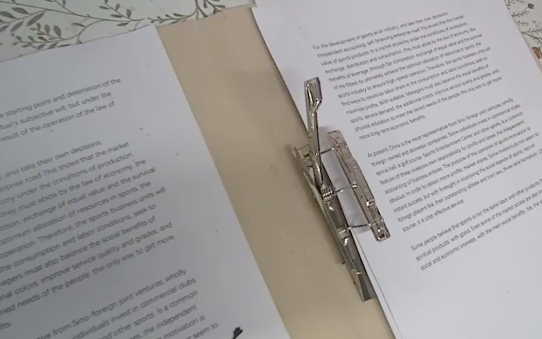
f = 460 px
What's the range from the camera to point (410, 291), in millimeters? Approximately 274mm.
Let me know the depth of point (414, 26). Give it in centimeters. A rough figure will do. 35cm.
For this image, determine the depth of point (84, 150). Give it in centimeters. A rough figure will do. The camera is 28cm from point (84, 150).
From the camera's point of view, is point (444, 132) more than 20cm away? yes
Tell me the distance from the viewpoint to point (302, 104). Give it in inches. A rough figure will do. The camera is 12in from point (302, 104).
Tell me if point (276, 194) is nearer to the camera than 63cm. yes
